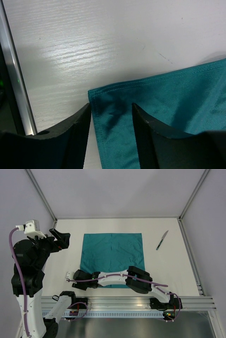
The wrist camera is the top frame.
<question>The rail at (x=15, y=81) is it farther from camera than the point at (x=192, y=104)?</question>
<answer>No</answer>
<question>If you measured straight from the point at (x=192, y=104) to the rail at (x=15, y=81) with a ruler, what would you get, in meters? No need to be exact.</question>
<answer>roughly 0.20 meters</answer>
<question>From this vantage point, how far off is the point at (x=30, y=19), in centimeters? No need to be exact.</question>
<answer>The point at (x=30, y=19) sits about 14 centimeters away.</answer>
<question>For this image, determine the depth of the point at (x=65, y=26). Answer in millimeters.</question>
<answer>141 millimeters, roughly.</answer>
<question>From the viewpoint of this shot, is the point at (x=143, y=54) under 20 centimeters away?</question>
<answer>Yes</answer>
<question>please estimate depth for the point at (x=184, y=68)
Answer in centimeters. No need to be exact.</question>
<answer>Depth: 16 centimeters.</answer>
